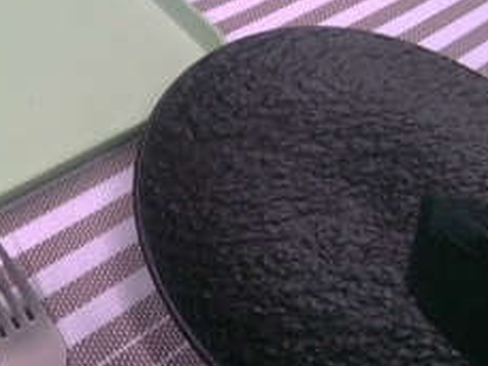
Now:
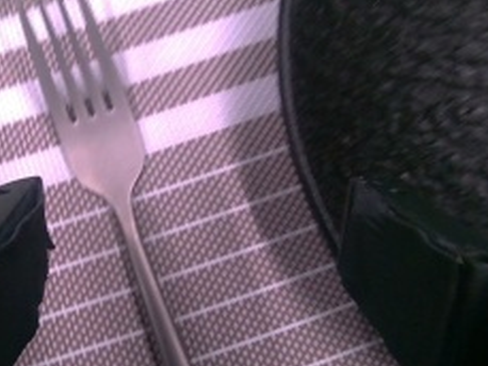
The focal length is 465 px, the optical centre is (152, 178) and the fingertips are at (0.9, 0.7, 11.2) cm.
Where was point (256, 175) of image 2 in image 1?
[156, 340]
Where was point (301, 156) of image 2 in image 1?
[177, 314]
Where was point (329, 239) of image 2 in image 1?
out of view
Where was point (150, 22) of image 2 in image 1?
[51, 248]
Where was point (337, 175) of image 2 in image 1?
[206, 321]
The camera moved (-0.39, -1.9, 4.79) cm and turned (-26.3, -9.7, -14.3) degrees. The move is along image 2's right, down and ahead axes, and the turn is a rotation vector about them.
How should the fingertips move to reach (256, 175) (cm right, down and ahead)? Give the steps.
In image 1: (156, 340)
Lens distortion: small
Corrected for the turn = (156, 340) rotated by (26.3, 9.7, 14.3) degrees = (221, 128)
Shift in y = 128 - 175 = -47 px
Pixels from centre = 128 - 178 = -50 px
Depth = (focal length * move down - pixels from centre * move ahead) / shift = (465 * (-1.9) - (-50) * 4.79) / (-47) = (-883.5 - (-239.5)) / (-47) = -644 / (-47) = 13.7 cm
Right of the camera = (x - centre x) * depth / focal length = (256 - 152) * 13.7 / 465 = 3.1 cm
Down from the camera = (y - centre y) * depth / focal length = (175 - 178) * 13.7 / 465 = -0.1 cm
From the fingertips = (right, down, depth) - fingertips = (3.1, -0.1, 13.7) - (0.9, 0.7, 11.2) = (2.2, -0.8, 2.5) cm
Would the fingertips close on that exact spot? no
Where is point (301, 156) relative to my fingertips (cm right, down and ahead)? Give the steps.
In image 1: (177, 314)
Lens distortion: small
Corrected for the turn = (177, 314) rotated by (26.3, 9.7, 14.3) degrees = (248, 110)
Shift in x = 248 - 301 = -53 px
Pixels from centre = 248 - 152 = 96 px
Depth = (focal length * move right - pixels from centre * move ahead) / shift = (465 * (-0.39) - 96 * 4.79) / (-53) = (-181.35 - 459.84) / (-53) = -641.19 / (-53) = 12.1 cm
Right of the camera = (x - centre x) * depth / focal length = (301 - 152) * 12.1 / 465 = 3.9 cm
Down from the camera = (y - centre y) * depth / focal length = (156 - 178) * 12.1 / 465 = -0.6 cm
From the fingertips = (right, down, depth) - fingertips = (3.9, -0.6, 12.1) - (0.9, 0.7, 11.2) = (3.0, -1.3, 0.9) cm
Would the fingertips close on that exact spot? maybe
